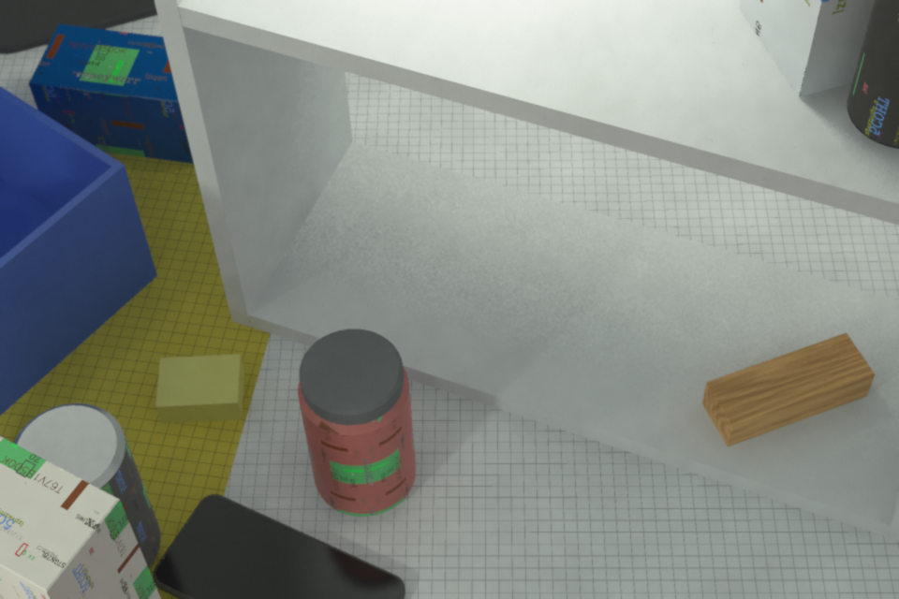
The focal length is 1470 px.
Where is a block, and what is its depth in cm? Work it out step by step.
Location: (200, 388)
Edge pixels: (157, 390), (243, 386)
Size in the image = sqrt((243 - 157)^2 + (390 - 386)^2) = 86 px
Real size ≈ 5.7 cm
Distance = focal length * real size / size in the image = 1470 * 5.7 / 86 = 97.4 cm
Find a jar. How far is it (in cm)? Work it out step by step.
Location: (358, 421)
Edge pixels: (306, 432), (410, 412)
Size in the image = sqrt((410 - 306)^2 + (432 - 412)^2) = 106 px
Real size ≈ 6.4 cm
Distance = focal length * real size / size in the image = 1470 * 6.4 / 106 = 88.8 cm
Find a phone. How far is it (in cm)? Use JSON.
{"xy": [262, 561], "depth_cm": 92.4}
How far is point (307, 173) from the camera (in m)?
1.059
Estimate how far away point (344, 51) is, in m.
0.779
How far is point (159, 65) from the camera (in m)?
1.106
